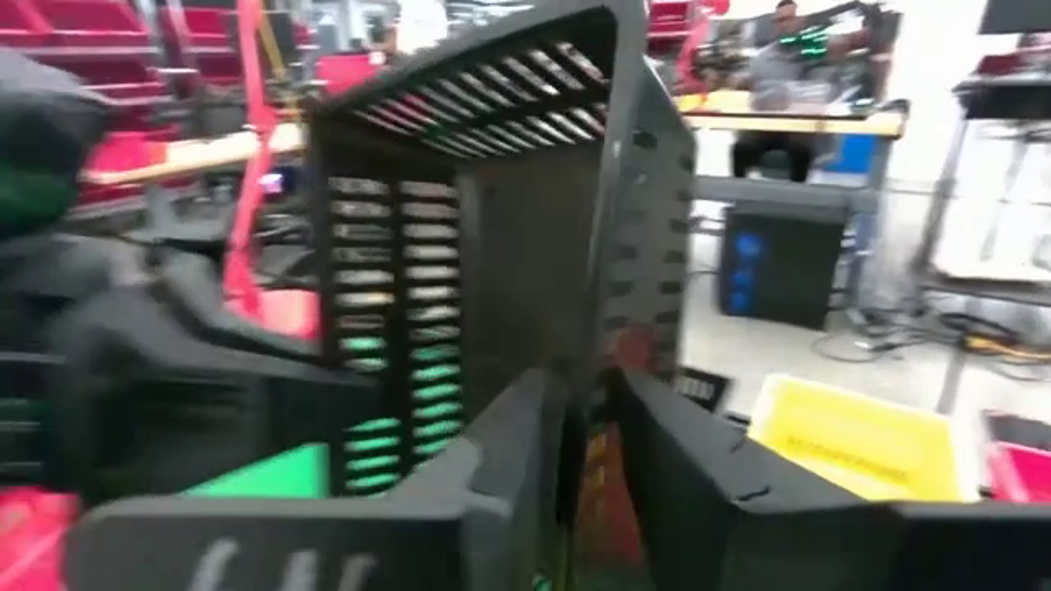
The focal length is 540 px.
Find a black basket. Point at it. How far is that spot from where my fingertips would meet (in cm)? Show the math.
Where the fingertips would meet: at (578, 390), depth ≈ 10.9 cm
Black basket: at (501, 156), depth ≈ 19.7 cm
Ahead = object depth − fingertip depth = 19.7 − 10.9 = 8.8 cm
Right of the fingertips ≈ -2.0 cm
Down from the fingertips ≈ -7.1 cm
Distance = √(ahead² + right² + down²) = √(8.8² + (-2.0)² + (-7.1)²) = 11.5 cm
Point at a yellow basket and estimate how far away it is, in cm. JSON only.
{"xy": [877, 445], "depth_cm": 35.4}
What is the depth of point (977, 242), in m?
2.725
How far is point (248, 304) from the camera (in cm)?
58.0
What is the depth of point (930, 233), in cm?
262.8
